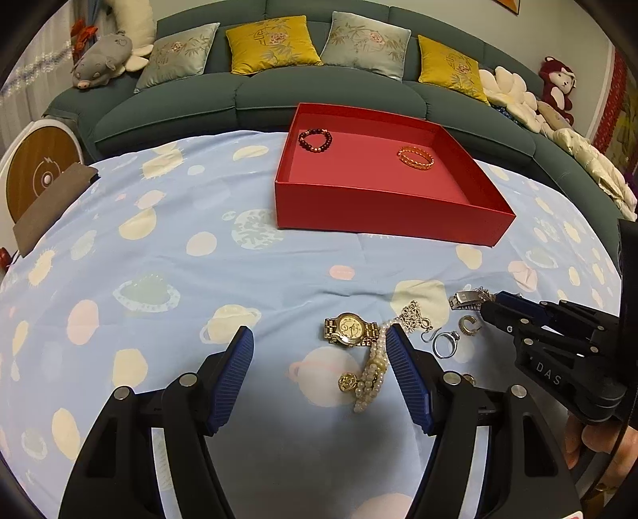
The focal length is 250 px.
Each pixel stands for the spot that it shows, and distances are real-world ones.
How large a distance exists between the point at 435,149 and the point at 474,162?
117 mm

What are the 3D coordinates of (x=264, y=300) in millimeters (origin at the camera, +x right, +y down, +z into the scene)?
(-40, 23, 174)

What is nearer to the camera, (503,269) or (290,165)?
(503,269)

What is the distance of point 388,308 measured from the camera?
0.177 metres

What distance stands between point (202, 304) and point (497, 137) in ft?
3.922

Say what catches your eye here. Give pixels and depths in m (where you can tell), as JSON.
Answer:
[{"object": "round pale dial", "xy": [351, 328], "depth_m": 0.156}, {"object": "white pearl bracelet", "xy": [373, 375]}, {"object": "dark green sofa", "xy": [247, 92], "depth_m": 0.671}]

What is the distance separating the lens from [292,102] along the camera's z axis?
69.0cm

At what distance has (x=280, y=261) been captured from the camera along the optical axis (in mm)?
197

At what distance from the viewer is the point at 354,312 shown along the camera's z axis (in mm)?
173

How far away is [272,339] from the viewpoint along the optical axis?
15.6 cm

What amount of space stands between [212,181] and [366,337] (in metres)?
0.236

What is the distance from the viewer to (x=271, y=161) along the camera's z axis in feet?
0.943

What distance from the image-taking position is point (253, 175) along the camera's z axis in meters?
0.267

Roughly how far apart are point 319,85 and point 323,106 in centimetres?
53.8

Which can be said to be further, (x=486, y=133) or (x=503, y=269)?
(x=486, y=133)

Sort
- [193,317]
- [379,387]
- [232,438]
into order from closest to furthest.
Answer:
[232,438], [379,387], [193,317]

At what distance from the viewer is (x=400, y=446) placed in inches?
4.62

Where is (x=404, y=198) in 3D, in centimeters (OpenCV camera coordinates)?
(6.7, -5.7, 18.6)
